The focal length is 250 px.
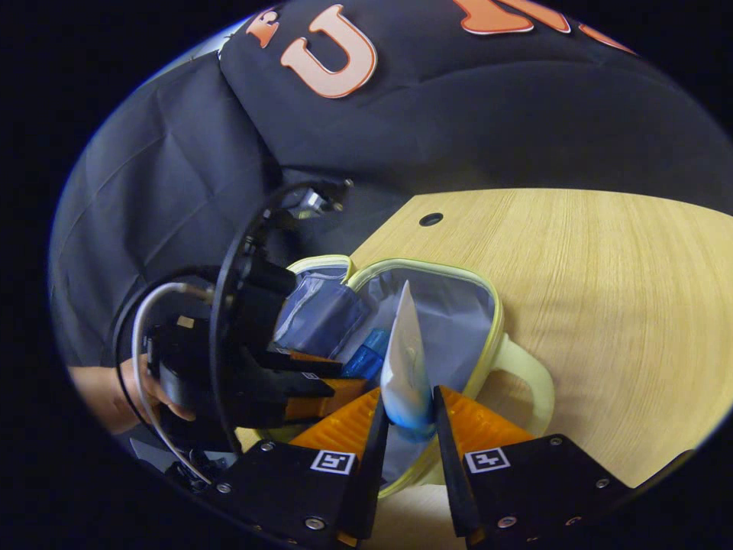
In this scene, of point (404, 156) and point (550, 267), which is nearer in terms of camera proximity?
point (550, 267)

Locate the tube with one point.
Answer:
(405,359)

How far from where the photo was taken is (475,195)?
1.593 feet

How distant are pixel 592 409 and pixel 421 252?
1.264 feet

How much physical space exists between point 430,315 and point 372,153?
0.450 metres

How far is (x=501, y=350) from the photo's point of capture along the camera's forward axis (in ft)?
0.599

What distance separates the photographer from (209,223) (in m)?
0.648

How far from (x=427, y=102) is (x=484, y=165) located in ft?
0.595

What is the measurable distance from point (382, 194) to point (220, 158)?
564mm

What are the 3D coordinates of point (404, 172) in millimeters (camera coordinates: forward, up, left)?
(528, 275, -80)

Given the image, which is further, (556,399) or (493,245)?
(493,245)

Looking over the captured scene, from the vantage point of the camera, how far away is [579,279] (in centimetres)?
22.0

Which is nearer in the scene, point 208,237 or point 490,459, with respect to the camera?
point 490,459

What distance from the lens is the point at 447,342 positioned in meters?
0.258

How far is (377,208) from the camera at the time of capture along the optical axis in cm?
67.7

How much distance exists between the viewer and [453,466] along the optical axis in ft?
0.184

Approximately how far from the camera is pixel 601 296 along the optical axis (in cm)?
18.5

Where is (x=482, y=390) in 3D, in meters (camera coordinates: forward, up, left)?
(0.196, -0.130, -0.110)
